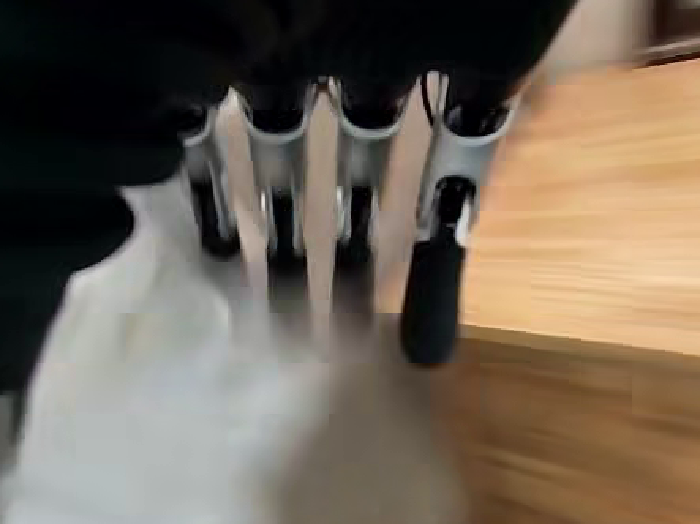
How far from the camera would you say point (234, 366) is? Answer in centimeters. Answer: 17.7 centimeters
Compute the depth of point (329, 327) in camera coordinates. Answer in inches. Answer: 7.1 inches
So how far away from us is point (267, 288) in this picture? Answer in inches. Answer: 6.4 inches
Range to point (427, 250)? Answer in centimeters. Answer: 12.7 centimeters
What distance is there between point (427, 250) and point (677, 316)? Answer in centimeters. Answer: 31.3 centimeters
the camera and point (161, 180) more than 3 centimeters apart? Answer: yes
